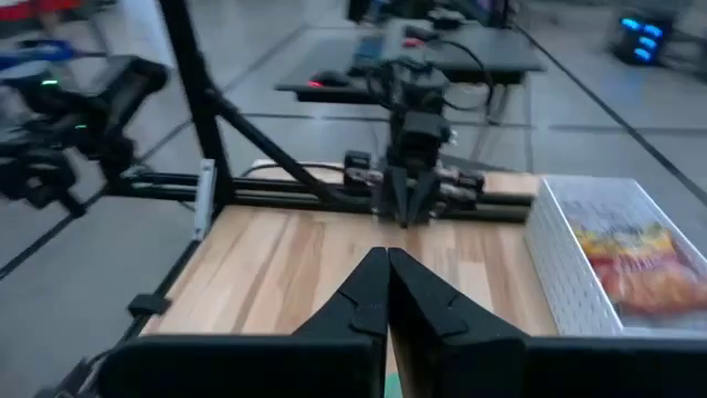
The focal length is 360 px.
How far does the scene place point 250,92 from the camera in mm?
3625

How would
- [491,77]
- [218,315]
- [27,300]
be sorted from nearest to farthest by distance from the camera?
[218,315] < [491,77] < [27,300]

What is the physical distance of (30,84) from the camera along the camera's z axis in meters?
0.555

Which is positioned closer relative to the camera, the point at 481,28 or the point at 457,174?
the point at 457,174

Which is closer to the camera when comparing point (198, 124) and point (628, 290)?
point (628, 290)

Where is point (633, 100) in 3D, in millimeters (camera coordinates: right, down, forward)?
(2637, -962, 3381)

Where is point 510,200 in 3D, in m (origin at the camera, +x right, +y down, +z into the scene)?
(0.307, -0.002, 0.708)

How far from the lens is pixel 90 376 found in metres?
0.439

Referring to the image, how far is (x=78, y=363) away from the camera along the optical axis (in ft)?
1.401

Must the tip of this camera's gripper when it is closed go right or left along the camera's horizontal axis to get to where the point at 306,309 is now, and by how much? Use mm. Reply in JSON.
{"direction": "left", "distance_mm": 82}

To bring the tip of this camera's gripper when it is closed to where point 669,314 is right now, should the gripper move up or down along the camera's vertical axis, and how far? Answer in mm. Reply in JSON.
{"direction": "down", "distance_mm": 105}

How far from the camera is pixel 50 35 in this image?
3238mm

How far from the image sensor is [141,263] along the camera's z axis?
1.756 m

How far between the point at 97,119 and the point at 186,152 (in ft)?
7.144

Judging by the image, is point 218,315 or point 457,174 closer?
point 457,174

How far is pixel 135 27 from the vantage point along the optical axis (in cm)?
370.5

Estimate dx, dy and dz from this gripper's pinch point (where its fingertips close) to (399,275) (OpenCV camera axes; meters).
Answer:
(0.000, -0.001, -0.023)

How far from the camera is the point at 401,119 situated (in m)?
0.472

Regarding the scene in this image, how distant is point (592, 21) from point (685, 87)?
2134 millimetres

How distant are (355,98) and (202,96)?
1.893 ft

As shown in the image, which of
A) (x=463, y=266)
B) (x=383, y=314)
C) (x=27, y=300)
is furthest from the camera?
(x=27, y=300)

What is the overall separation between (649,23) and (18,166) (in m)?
5.597

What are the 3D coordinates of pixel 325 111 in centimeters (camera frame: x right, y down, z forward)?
(-27.7, -84.0, 334.7)

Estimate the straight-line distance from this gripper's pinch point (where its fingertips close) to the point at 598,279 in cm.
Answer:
43.2

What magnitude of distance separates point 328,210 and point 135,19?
411.9 centimetres

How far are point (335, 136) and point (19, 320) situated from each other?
215.5cm

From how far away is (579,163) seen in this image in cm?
252.9
